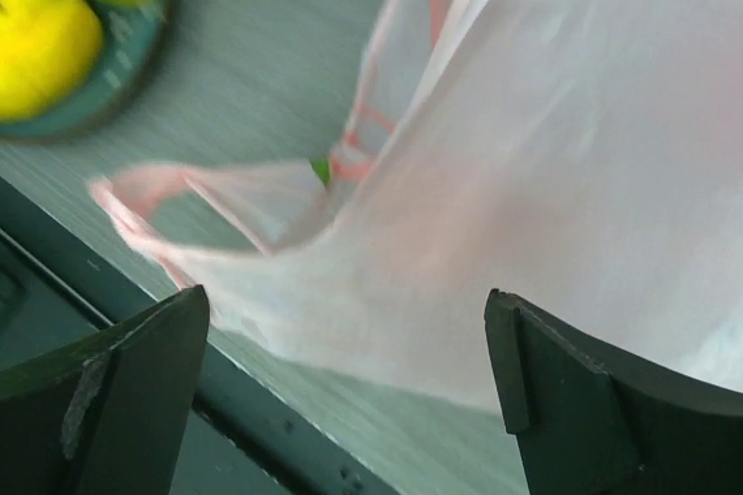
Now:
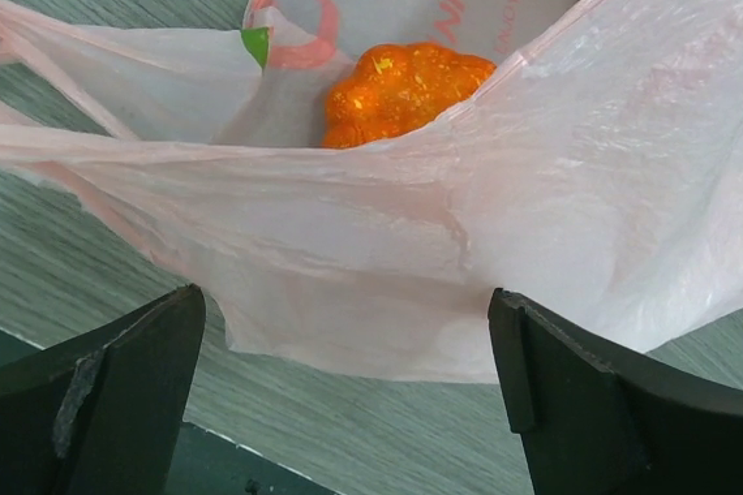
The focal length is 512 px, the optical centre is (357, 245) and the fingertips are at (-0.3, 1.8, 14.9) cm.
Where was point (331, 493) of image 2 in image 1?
[391, 487]
